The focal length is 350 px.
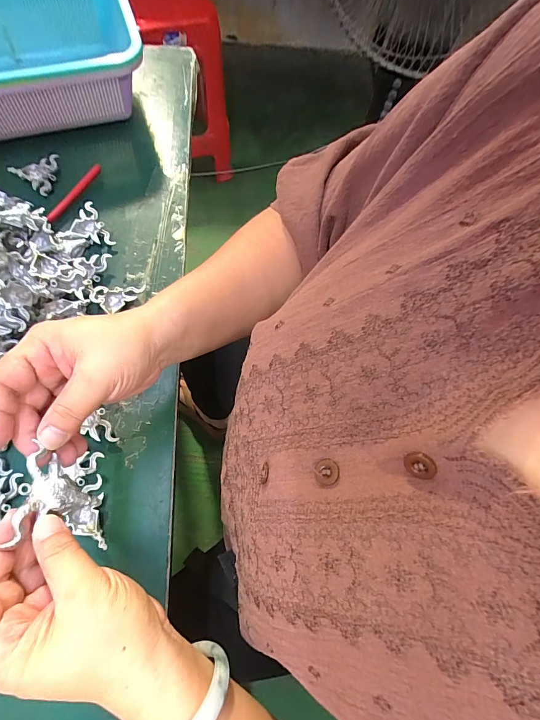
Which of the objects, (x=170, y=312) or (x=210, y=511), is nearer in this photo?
(x=170, y=312)

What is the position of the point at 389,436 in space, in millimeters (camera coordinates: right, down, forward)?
(54, 38, 166)

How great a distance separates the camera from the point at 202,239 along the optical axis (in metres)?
1.329

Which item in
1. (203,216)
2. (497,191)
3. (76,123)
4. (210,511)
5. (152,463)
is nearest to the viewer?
(497,191)

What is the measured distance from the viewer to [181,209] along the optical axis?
44.8cm

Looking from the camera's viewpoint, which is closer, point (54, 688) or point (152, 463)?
point (54, 688)

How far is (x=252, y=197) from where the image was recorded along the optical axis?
4.695 feet

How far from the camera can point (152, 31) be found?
1008 mm

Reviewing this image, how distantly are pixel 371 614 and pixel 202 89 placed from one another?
1474mm

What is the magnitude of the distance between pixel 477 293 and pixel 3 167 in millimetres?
527

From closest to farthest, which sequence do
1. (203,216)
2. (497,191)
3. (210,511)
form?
(497,191) < (210,511) < (203,216)

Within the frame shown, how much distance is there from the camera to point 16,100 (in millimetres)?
404

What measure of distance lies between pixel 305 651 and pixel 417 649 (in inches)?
2.13

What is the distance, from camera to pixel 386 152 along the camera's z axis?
23.5 cm

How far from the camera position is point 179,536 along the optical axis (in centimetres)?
88.2

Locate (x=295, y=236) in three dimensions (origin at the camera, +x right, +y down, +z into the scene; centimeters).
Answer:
(1.7, -9.6, 30.6)

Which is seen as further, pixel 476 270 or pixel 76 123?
pixel 76 123

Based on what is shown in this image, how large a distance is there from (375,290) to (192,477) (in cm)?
90.3

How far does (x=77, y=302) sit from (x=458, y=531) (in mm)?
358

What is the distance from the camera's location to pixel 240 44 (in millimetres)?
1688

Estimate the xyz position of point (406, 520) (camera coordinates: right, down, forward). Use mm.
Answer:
(55, 68, 142)

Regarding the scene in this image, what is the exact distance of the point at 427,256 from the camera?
0.577 ft
